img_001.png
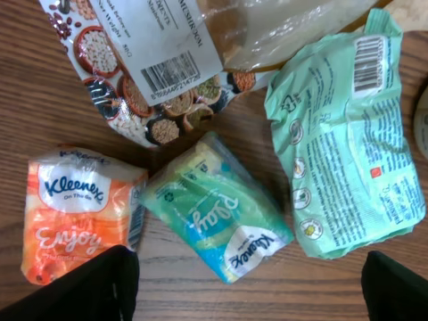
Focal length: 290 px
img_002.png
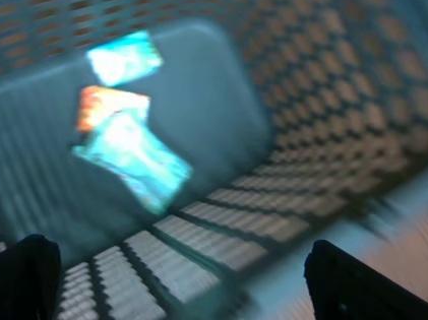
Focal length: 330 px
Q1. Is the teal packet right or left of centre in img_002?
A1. left

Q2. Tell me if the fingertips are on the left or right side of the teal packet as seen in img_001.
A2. left

